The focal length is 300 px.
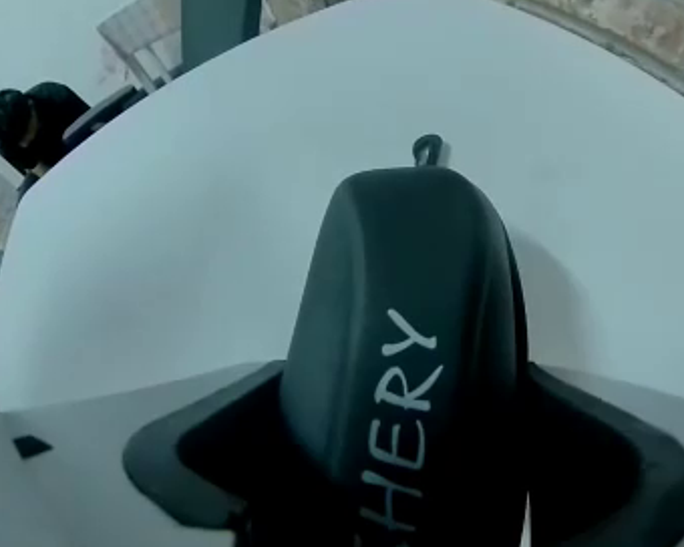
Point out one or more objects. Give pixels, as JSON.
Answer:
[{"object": "black glasses case", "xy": [403, 367]}]

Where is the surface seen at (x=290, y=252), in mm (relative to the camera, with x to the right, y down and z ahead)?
(-26, -10, 155)

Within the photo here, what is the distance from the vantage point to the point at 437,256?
0.304 feet

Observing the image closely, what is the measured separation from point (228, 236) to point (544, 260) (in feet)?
0.53

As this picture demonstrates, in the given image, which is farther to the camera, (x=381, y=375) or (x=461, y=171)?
(x=461, y=171)

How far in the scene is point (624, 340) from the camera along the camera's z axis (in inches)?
3.67

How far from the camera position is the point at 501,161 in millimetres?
140

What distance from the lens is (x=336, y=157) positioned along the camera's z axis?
0.563 feet

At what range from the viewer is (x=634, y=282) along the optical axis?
3.88 inches

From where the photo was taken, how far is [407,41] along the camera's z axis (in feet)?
0.69

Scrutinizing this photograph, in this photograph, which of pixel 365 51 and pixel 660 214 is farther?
pixel 365 51

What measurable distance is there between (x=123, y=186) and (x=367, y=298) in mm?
239

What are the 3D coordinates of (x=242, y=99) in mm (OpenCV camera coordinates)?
(-88, -141, 227)

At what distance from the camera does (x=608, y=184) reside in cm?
11.7

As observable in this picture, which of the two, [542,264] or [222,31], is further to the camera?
[222,31]

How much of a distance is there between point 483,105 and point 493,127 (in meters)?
0.02

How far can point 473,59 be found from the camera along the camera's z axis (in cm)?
18.0

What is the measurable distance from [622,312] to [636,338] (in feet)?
0.04
